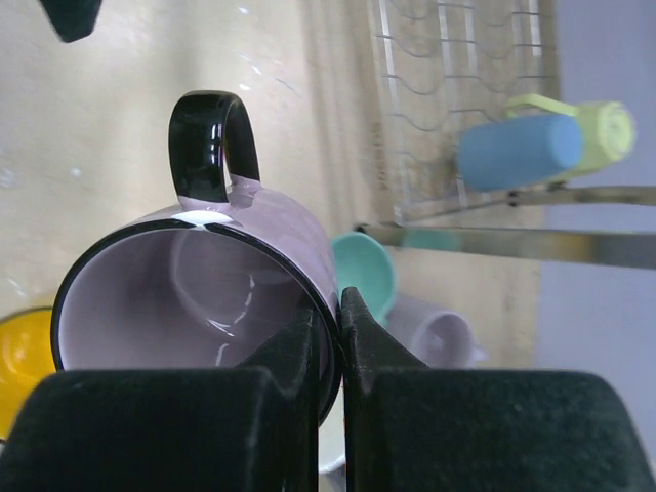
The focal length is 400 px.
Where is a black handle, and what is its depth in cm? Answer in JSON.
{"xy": [210, 123], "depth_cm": 10.9}
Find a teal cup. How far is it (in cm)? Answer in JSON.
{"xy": [365, 267], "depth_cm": 42.0}
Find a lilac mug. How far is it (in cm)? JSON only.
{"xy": [190, 286], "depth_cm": 16.3}
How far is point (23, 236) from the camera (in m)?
0.31
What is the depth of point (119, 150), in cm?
33.5
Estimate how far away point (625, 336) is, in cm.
51.6
